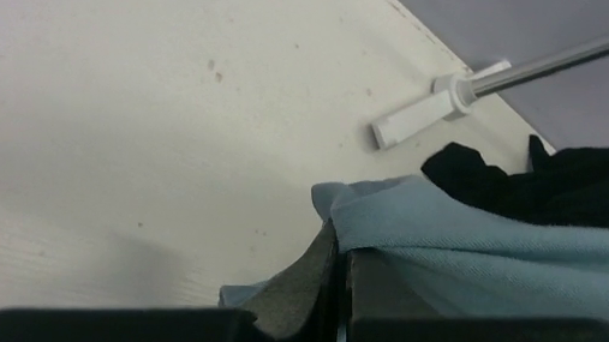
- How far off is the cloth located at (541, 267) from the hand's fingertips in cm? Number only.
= 6.0
